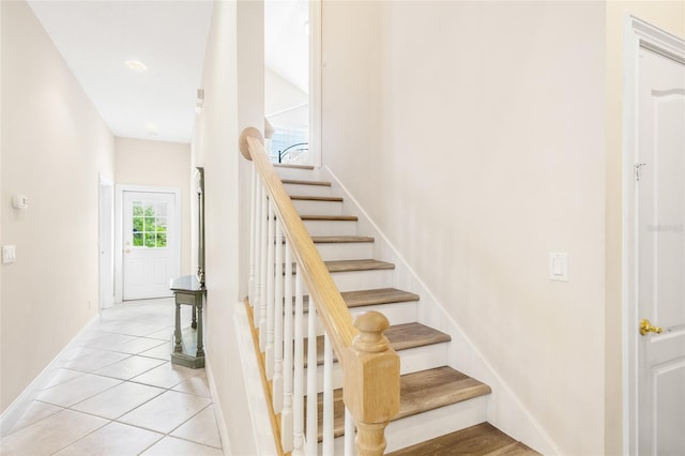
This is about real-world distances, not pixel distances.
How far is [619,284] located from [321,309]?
1.21 meters

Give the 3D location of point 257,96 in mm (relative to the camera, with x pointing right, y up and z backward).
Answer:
(-424, 654, -1849)

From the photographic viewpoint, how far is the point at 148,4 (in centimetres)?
283

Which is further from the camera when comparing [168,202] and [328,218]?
[168,202]

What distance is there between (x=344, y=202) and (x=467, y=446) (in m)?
2.01

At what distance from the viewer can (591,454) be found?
141 centimetres

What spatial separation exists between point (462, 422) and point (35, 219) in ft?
10.9

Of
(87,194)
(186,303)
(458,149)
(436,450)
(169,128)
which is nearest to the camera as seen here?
(436,450)

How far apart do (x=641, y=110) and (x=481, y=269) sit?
3.03 ft

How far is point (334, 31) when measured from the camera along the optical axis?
3348mm

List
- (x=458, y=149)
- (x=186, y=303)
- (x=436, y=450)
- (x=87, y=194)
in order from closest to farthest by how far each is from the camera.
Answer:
(x=436, y=450) < (x=458, y=149) < (x=186, y=303) < (x=87, y=194)

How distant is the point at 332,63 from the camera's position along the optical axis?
3.38 meters

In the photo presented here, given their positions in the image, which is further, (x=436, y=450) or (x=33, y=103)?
(x=33, y=103)

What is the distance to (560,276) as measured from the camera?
1.50 metres

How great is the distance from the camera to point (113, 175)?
20.7ft

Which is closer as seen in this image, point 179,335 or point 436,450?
point 436,450

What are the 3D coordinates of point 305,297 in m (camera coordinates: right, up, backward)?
(-0.19, -0.35, -1.89)

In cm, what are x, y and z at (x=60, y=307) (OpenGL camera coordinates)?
(-269, -76, -354)

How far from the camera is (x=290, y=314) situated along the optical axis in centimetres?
116

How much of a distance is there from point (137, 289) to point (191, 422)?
191 inches

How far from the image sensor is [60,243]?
353cm

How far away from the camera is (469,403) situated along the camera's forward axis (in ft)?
5.64

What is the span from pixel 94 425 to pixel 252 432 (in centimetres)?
167
